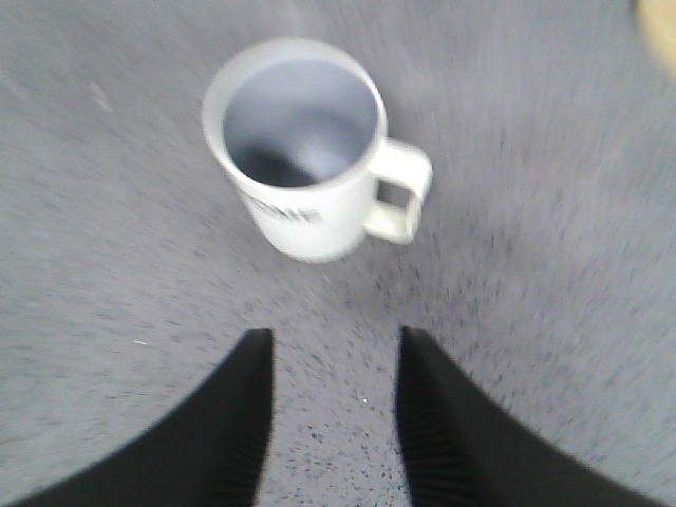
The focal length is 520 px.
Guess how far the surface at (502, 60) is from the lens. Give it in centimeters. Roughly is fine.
37 centimeters.

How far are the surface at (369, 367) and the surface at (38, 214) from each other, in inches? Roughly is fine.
9 inches.

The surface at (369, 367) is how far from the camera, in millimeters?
300 millimeters.

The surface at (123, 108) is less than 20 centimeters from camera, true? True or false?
False.

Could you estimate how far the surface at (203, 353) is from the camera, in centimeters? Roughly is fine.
31 centimeters.

